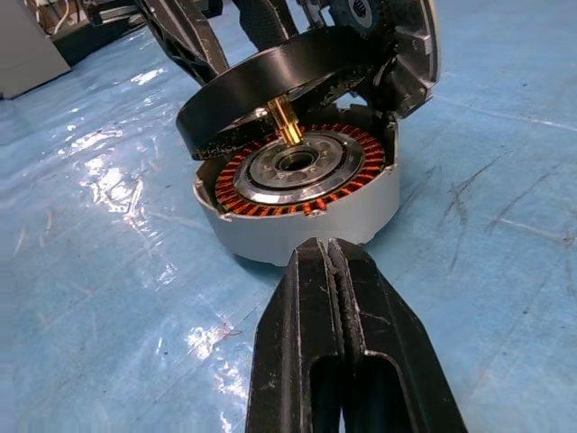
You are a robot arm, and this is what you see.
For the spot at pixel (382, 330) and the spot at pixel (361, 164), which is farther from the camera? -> the spot at pixel (361, 164)
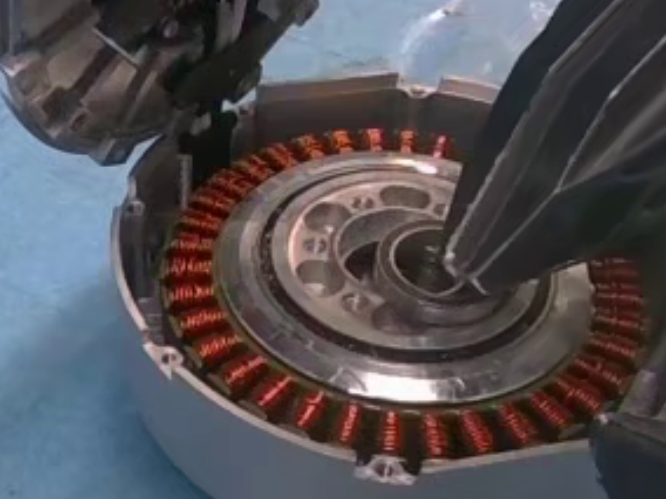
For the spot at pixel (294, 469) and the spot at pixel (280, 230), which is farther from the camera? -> the spot at pixel (280, 230)
